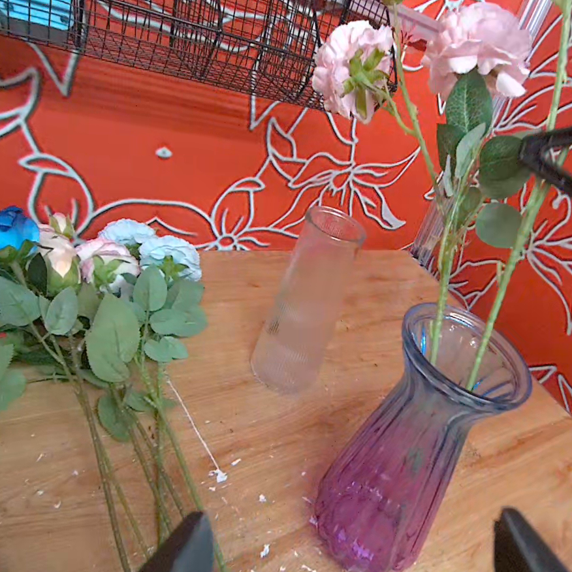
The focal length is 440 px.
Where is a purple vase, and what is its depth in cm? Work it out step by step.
Position in the image: (385, 482)
Edges: (330, 553), (481, 333)
Apparent size = sqrt((481 - 330)**2 + (553 - 333)**2) = 267 px
Real size ~ 22.1 cm
Depth = focal length * real size / apparent size = 440 * 22.1 / 267 = 36.4 cm
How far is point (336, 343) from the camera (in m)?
0.64
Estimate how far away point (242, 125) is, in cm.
65.0
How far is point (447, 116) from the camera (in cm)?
32.6
